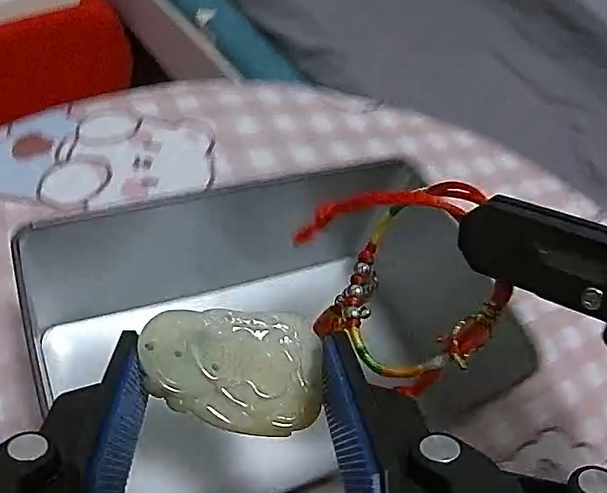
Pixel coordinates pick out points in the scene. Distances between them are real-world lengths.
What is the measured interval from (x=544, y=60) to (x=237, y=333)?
972mm

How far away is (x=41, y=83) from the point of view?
0.956 m

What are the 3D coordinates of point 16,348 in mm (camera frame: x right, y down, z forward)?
(-106, 40, 180)

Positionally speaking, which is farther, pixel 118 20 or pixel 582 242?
pixel 118 20

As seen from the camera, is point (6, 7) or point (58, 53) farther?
point (58, 53)

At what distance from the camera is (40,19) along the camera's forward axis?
2.856 feet

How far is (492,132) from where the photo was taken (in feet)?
2.379

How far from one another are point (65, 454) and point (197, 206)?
0.331ft

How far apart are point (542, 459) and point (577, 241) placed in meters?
0.142

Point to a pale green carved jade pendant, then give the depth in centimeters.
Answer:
(228, 378), 11.1 centimeters

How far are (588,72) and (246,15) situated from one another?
2.185 ft

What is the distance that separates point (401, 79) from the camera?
748mm

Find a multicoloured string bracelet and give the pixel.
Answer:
(416, 303)

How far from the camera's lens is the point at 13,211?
8.38 inches

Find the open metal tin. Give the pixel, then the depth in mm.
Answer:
(145,233), 165 mm

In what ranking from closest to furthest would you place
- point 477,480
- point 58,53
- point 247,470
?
point 477,480, point 247,470, point 58,53

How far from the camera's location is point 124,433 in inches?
3.67

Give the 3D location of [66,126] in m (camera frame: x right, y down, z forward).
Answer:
(-0.118, -0.060, 0.247)

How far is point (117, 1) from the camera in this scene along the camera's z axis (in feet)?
3.437

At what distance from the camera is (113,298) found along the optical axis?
189 millimetres
